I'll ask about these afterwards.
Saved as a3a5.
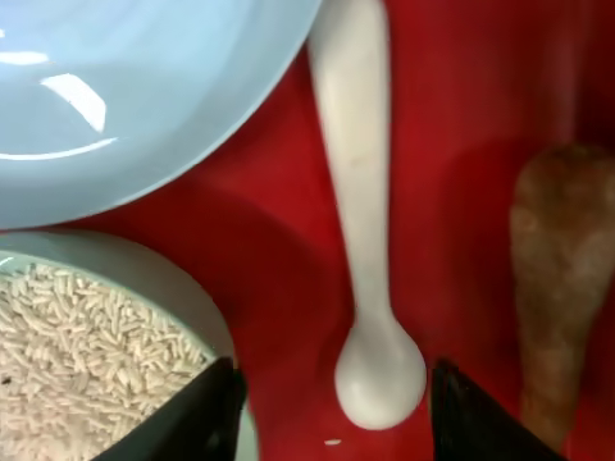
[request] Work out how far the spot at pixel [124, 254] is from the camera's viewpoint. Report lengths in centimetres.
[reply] 12.4 centimeters
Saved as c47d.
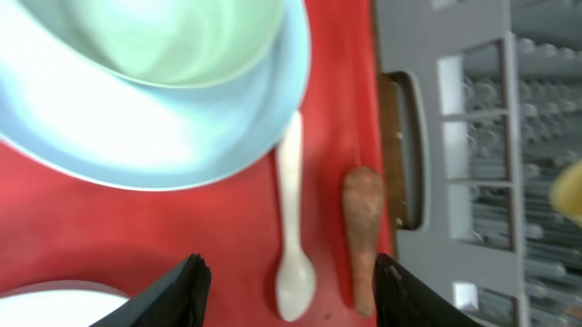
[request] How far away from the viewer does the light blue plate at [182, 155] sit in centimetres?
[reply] 16.7 centimeters
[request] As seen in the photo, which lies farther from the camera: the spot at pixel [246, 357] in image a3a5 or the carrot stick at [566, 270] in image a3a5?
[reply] the spot at pixel [246, 357] in image a3a5
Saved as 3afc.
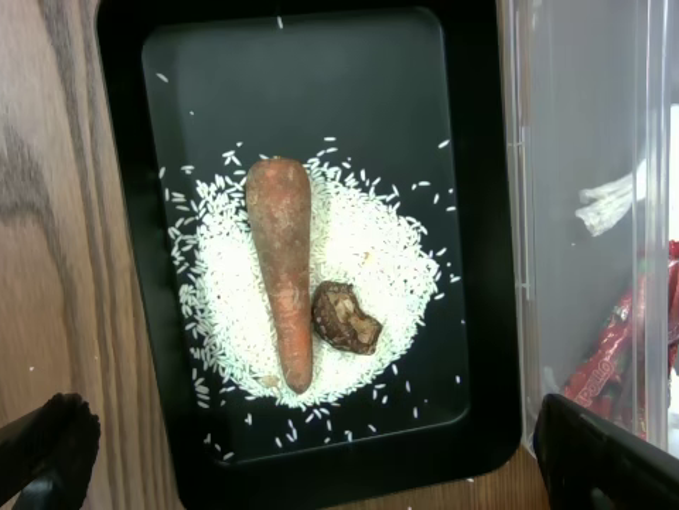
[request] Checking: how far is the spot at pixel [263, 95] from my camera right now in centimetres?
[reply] 24.8 centimeters
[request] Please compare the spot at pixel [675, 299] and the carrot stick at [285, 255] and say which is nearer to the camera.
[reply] the carrot stick at [285, 255]
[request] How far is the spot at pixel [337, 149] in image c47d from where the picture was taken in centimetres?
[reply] 24.1 centimeters
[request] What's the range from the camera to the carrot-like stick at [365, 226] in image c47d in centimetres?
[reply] 22.5 centimeters
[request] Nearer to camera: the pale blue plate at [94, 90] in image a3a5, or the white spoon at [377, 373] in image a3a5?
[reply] the pale blue plate
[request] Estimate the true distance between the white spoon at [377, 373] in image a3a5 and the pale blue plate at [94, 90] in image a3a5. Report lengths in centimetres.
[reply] 12.8 centimeters
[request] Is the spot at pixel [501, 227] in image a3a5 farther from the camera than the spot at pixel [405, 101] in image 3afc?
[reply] no
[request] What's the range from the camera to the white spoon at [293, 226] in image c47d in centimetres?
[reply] 21.3 centimeters
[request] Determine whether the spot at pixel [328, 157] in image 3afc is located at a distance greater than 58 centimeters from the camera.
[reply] no
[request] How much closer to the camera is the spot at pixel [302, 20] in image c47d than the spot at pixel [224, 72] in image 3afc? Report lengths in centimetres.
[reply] 4.7 centimeters
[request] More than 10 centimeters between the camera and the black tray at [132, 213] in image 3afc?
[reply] yes
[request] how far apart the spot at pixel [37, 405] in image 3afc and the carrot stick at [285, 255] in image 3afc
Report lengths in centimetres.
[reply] 16.6 centimeters
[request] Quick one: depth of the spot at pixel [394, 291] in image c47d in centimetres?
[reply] 7.5 centimeters
